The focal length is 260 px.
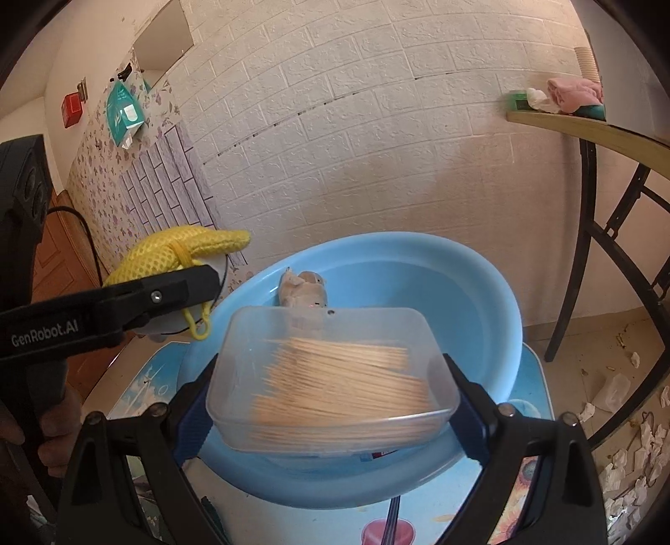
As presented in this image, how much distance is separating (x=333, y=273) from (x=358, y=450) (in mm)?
215

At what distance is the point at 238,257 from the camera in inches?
35.72

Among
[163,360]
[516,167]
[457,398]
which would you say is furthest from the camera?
[516,167]

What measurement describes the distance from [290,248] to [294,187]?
0.208 meters

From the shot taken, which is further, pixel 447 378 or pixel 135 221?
pixel 135 221

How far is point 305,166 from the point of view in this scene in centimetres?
62.9

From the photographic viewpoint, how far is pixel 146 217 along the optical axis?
95.9 cm

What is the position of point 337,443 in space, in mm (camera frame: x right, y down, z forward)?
(2, 59, 81)

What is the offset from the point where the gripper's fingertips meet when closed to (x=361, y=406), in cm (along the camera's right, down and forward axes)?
(0.9, 0.6, -4.7)

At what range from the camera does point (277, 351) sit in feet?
0.336

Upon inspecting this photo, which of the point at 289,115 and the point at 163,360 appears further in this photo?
the point at 289,115

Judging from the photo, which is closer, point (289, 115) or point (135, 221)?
point (289, 115)

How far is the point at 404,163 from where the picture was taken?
547 millimetres

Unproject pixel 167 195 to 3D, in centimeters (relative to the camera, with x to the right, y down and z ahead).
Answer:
(-66.4, -35.3, 83.7)

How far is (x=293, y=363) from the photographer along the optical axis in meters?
0.097

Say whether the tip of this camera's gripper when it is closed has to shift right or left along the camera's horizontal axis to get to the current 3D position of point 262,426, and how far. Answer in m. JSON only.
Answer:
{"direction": "left", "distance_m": 0.025}

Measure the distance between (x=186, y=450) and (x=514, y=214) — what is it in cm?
71.7

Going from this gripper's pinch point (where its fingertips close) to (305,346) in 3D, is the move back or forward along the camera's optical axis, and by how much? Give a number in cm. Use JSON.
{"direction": "back", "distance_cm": 2.6}

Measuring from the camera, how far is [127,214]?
997 millimetres

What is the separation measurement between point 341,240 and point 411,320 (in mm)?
182

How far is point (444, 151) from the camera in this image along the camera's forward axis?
49.7cm

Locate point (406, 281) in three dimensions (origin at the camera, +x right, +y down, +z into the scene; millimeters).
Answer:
(74, -1, 250)

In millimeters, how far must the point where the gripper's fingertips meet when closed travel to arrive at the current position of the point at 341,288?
160

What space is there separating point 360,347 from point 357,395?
0.075 feet

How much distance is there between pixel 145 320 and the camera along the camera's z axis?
84mm

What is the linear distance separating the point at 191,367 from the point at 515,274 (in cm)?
77.3

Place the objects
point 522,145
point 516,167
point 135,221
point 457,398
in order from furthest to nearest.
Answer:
point 135,221
point 516,167
point 522,145
point 457,398
